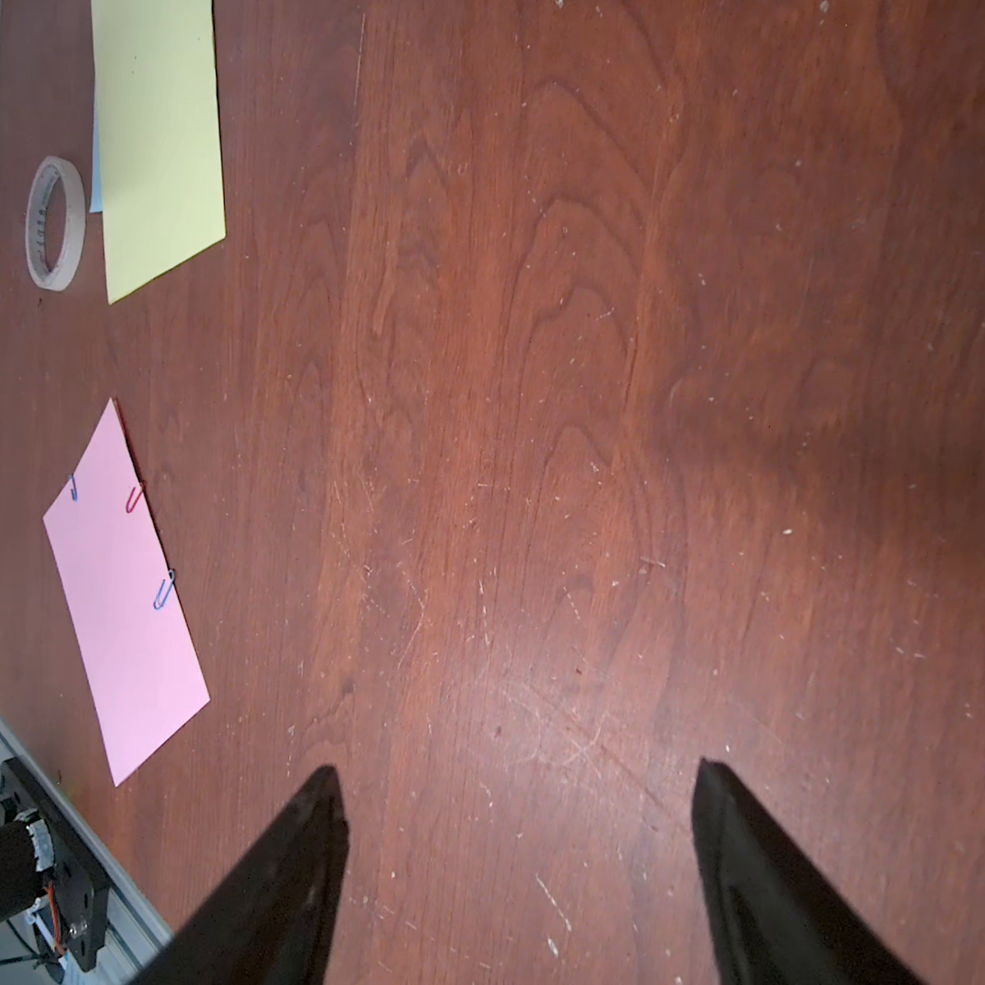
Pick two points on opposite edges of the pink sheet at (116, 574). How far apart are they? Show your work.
Real size ≈ 20.1 cm
Edges: (84, 453), (162, 743)
Size in pixels = √((162 - 84)² + (743 - 453)²) = 300 px
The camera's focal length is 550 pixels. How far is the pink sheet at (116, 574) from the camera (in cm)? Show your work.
Distance from the camera = focal length × real size / size in pixels = 550 × 20.1 / 300 = 36.9 cm
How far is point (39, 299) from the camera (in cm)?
44.9
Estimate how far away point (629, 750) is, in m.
0.181
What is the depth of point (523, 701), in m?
0.203
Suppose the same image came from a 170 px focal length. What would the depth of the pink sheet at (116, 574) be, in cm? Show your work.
Distance from the camera = focal length × real size / size in pixels = 170 × 20.1 / 300 = 11.4 cm
